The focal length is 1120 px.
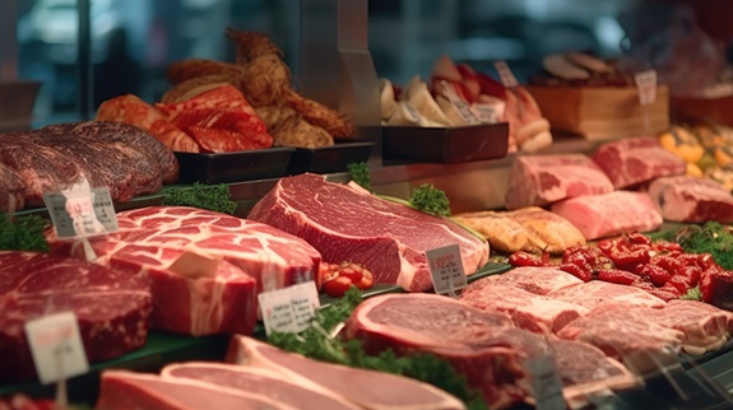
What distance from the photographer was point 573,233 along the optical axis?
4.69m

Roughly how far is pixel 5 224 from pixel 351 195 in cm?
133

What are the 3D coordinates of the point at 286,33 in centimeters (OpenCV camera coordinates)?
(-86, -184, 1207)

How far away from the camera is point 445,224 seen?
165 inches

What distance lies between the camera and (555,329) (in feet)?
11.5

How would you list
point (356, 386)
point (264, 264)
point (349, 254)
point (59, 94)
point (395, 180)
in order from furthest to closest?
point (59, 94) → point (395, 180) → point (349, 254) → point (264, 264) → point (356, 386)

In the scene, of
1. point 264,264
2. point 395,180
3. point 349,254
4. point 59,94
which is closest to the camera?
point 264,264

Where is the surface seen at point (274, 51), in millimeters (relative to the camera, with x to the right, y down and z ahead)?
(-377, -631, 4623)

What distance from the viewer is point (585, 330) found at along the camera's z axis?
337 centimetres

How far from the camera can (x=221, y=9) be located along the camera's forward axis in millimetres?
12238

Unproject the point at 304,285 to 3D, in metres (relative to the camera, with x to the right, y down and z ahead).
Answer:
(-0.18, 0.23, 3.15)

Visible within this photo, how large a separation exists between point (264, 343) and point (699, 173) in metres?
3.60

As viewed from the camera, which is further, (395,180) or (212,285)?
(395,180)

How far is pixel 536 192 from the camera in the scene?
197 inches

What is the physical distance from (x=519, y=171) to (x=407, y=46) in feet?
28.2

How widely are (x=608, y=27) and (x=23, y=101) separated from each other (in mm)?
9697

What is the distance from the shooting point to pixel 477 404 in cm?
272

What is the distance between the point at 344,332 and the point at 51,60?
8681 mm

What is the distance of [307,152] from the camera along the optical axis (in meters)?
4.31

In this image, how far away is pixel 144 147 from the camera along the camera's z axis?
12.6ft

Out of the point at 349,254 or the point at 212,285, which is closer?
the point at 212,285

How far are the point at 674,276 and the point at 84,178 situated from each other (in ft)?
7.11

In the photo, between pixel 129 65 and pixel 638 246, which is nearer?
pixel 638 246
